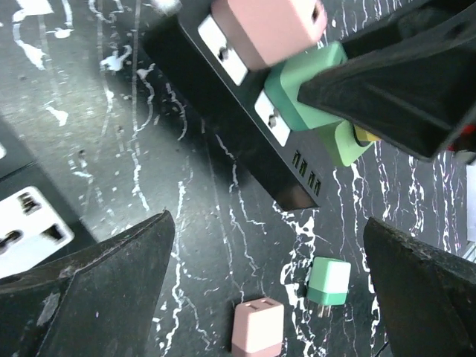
**Question:** Compared to the green plug at pixel (328, 286), which way vertically is the pink plug at pixel (271, 27) in the image, down or up?
A. down
B. up
**Answer:** B

**Question:** Does a 2.2 inches forward stroke of the gripper leave the fingertips short of the green plug at pixel (328, 286)?
A. Yes
B. No
**Answer:** B

**Question:** What's the horizontal direction, as seen in this image, that the green plug at pixel (328, 286) should be moved to line up with the gripper?
A. right
B. left
**Answer:** B

**Question:** If the robot picked up the green plug at pixel (328, 286) and carried it to the pink plug at pixel (271, 27), would that object end up farther from the camera or closer to it than where it started?
A. closer
B. farther
**Answer:** A

